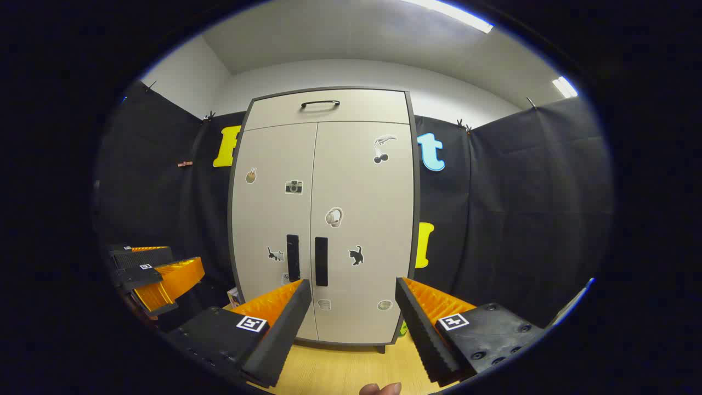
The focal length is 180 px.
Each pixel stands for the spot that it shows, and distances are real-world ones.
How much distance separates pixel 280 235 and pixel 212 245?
593mm

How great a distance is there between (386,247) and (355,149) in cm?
29.8

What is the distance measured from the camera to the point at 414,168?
0.43 m

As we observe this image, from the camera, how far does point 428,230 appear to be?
0.67 meters

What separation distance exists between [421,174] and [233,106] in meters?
1.18

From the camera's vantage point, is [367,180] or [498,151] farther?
[498,151]

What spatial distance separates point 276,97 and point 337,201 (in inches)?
18.38

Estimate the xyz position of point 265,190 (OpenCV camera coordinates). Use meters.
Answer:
(-0.238, -0.035, 0.443)

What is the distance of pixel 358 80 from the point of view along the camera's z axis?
2.605 ft

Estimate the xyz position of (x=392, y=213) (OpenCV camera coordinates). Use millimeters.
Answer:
(102, 33, 428)

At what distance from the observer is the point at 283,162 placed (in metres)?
0.45

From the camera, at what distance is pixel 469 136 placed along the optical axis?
74.5 cm

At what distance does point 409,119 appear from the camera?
44.1 centimetres

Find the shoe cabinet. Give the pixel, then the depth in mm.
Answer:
(323, 219), 432 mm

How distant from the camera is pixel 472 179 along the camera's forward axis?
2.350ft

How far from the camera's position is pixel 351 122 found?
44.7 cm

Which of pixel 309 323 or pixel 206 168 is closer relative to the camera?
pixel 309 323
